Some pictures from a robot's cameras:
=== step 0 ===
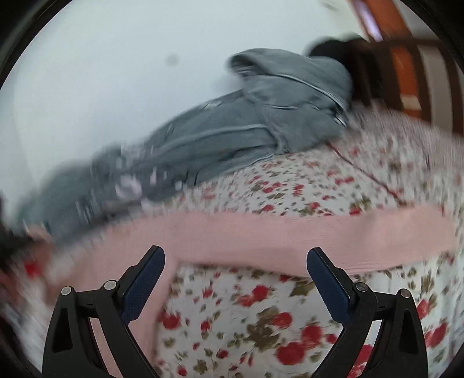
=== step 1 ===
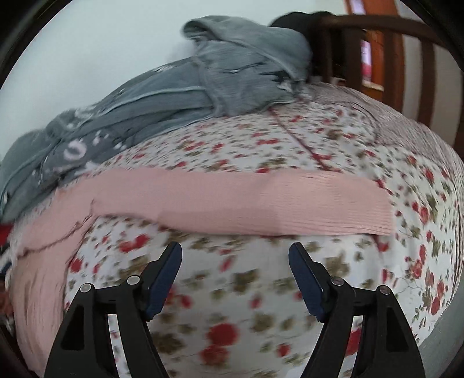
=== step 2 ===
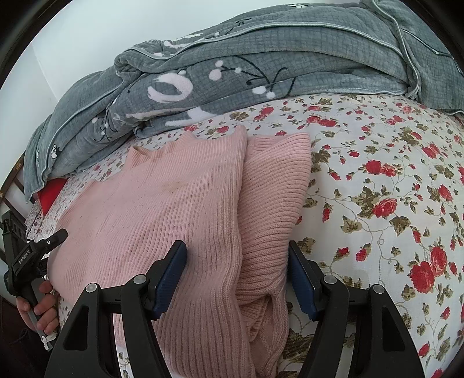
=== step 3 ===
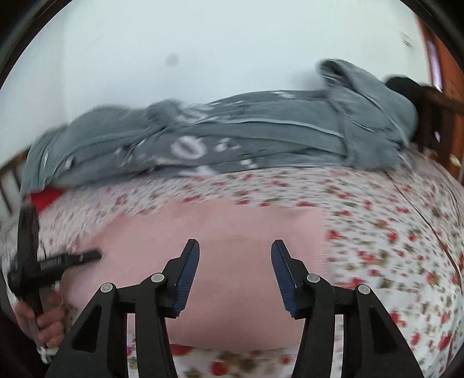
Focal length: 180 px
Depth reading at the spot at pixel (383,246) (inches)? 7.8 inches
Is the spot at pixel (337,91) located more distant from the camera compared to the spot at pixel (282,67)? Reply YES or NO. NO
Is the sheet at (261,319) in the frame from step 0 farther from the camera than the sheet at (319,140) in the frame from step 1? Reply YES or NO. NO
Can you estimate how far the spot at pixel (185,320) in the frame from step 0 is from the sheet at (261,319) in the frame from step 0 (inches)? 3.3 inches
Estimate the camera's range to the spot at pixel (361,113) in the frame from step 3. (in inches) 14.6 inches
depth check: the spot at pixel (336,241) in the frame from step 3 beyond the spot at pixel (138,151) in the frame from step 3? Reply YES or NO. NO
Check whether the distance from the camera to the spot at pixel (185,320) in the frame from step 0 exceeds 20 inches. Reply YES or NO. NO
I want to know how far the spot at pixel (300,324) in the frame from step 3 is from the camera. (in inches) 5.5 inches
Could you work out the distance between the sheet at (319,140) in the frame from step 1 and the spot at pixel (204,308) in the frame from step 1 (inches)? 11.3 inches
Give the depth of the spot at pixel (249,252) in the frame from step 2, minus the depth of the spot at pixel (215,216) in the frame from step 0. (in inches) -8.1 inches
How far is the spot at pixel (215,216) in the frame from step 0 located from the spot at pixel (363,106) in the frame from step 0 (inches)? 25.3 inches
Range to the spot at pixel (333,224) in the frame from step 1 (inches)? 5.1 inches
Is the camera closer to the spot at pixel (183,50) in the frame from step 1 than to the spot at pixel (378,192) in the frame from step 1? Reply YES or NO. NO
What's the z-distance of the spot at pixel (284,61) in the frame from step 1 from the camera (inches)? 14.3 inches
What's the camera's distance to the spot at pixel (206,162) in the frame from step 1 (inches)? 10.7 inches
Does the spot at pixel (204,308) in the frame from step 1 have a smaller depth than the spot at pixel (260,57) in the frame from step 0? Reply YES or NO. YES
